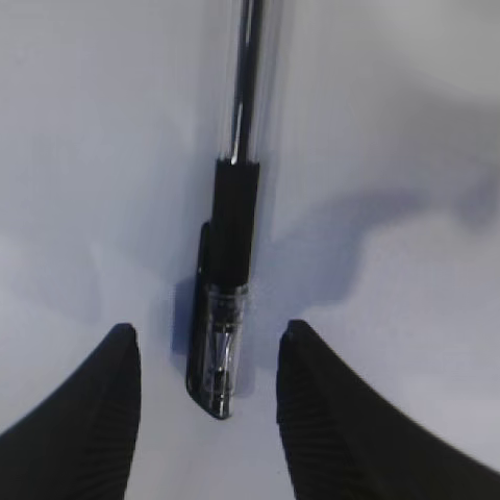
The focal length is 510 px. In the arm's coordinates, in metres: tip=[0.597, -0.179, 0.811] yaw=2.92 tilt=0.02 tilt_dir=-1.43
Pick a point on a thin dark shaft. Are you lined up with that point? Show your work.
Thin dark shaft: at (252, 35)
Where the gripper would land: (206, 323)
Error right in the image ≈ 0.010 m
Error up in the image ≈ 0.066 m
Image right, in the arm's axes = (cos(yaw), sin(yaw)) = (cos(2.92), sin(2.92)) = (-0.976, 0.220)
Image up, in the arm's axes = (-sin(yaw), cos(yaw)) = (-0.220, -0.976)
Move = error right * image right + error up * image up = 0.010 * (-0.976, 0.220) + 0.066 * (-0.220, -0.976) = (-0.024, -0.062) m
Target = tip + move = (0.597, -0.179) + (-0.024, -0.062) = (0.573, -0.241) m
Length of the move = sqrt((-0.024)^2 + (-0.062)^2) = 0.066 m
Lined up (within 0.02 m)? 0.066 >= 0.02, so no
